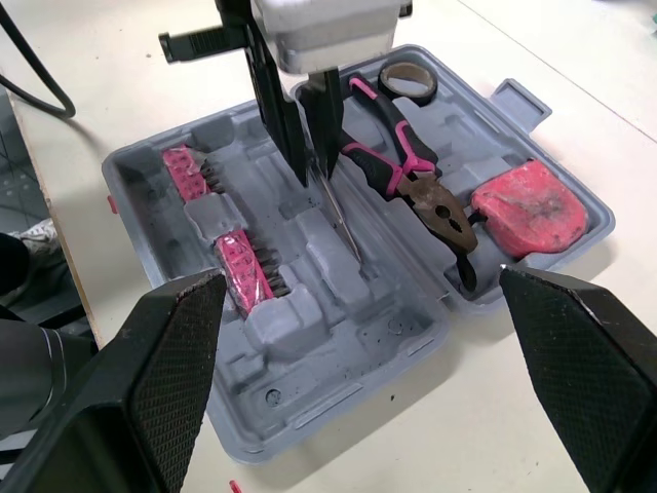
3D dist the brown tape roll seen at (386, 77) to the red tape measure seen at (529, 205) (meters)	0.142
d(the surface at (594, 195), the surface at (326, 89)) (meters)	0.170
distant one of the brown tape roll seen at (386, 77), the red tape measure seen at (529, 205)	brown tape roll
